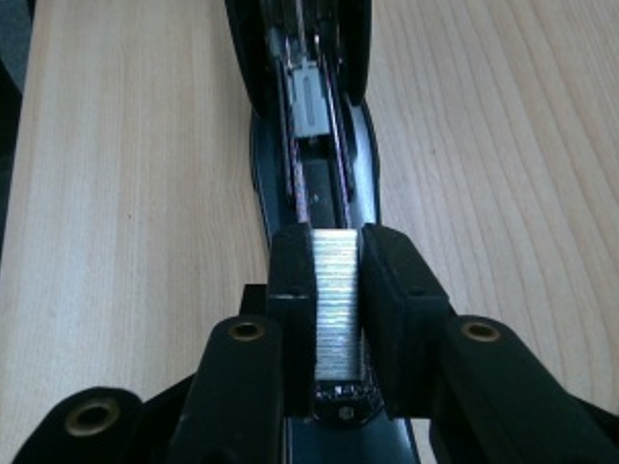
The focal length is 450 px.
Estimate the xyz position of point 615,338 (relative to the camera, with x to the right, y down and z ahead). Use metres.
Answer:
(0.112, 0.039, 0.164)

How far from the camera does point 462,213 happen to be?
7.28 inches

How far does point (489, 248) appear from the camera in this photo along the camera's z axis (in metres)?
0.179

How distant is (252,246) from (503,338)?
0.128 metres

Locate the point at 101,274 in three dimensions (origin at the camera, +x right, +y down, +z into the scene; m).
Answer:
(-0.087, 0.018, 0.184)

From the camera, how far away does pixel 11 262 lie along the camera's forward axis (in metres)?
0.187

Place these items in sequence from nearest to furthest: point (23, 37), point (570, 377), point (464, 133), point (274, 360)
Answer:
point (274, 360), point (570, 377), point (464, 133), point (23, 37)

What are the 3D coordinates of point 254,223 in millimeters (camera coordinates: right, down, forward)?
(-23, -3, 188)

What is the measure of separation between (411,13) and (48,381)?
0.768 ft

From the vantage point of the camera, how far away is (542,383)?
5.9 cm

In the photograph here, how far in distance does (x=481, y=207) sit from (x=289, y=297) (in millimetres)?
135

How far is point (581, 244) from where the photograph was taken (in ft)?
0.582

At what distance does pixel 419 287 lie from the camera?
0.250 ft

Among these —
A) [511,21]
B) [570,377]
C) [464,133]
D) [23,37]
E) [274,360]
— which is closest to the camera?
[274,360]

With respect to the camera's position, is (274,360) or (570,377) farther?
(570,377)

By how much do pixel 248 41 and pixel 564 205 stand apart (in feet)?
0.460

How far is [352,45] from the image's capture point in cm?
15.8

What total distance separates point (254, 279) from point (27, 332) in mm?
95

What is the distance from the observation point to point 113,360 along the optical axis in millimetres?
171

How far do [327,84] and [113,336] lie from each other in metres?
0.128

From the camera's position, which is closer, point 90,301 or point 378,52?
point 90,301

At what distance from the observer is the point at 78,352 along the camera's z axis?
17.3 centimetres

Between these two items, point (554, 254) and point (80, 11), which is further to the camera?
point (80, 11)
